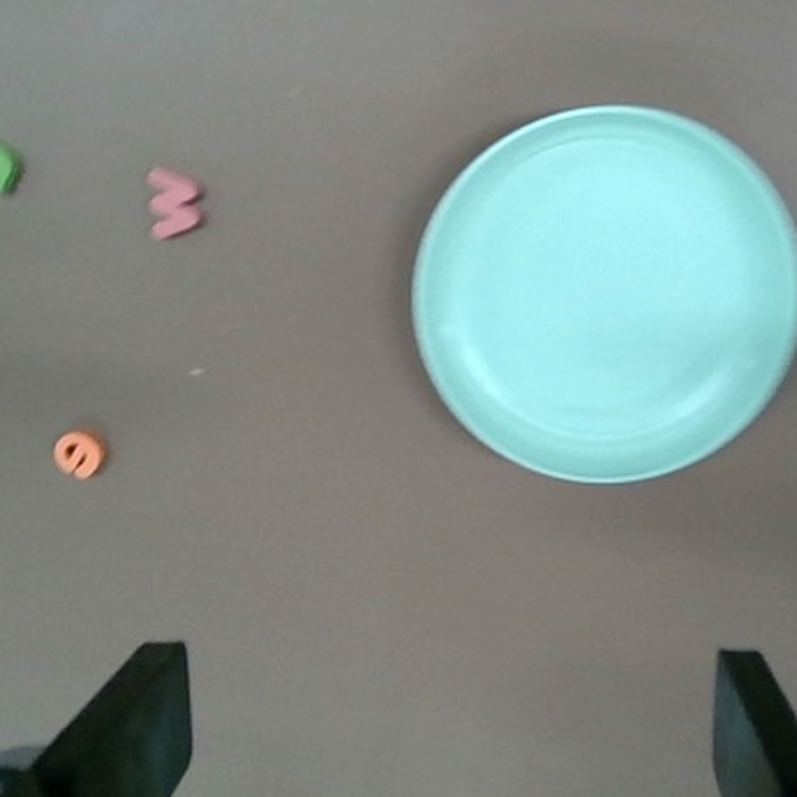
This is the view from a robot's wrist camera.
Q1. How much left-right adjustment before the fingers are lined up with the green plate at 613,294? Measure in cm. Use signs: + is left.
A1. -6.4

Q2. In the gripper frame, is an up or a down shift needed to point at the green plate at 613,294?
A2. up

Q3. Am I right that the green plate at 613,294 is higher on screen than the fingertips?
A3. yes

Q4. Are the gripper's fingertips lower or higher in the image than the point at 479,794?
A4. higher

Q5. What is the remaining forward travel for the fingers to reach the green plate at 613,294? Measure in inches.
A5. 12.7

